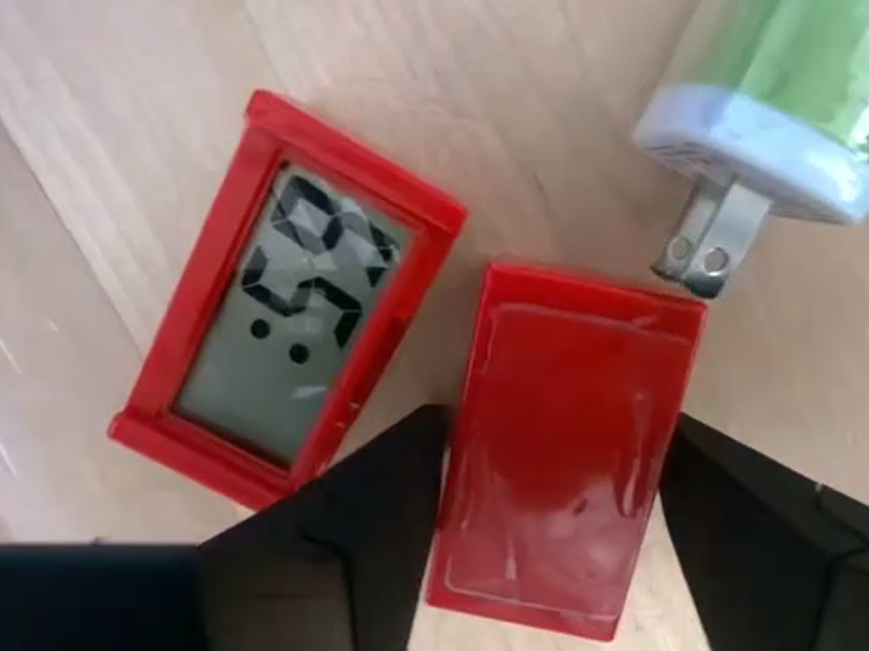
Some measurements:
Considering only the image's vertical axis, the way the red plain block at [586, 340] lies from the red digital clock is down.
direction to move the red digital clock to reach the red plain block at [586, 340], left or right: right
